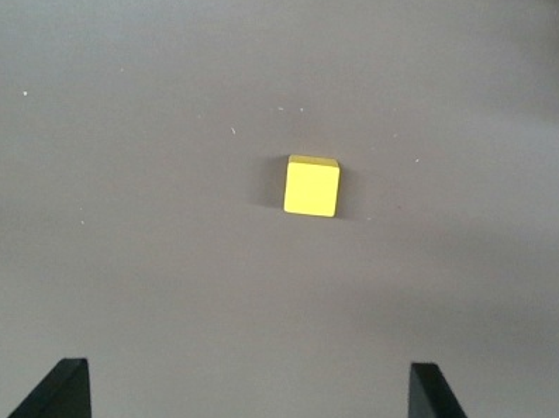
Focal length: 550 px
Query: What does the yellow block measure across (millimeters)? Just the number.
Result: 49
